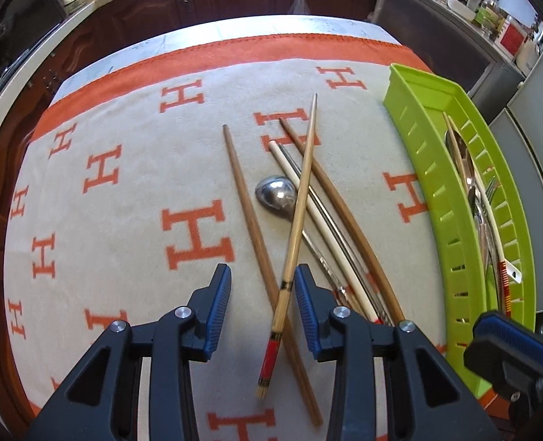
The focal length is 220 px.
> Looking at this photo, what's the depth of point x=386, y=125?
18 cm.
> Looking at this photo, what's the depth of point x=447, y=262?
13 cm.
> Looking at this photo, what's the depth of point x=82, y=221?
14 cm.
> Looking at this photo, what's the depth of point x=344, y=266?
14 cm.
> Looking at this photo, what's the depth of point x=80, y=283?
13 cm.
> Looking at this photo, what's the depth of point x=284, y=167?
16 cm.
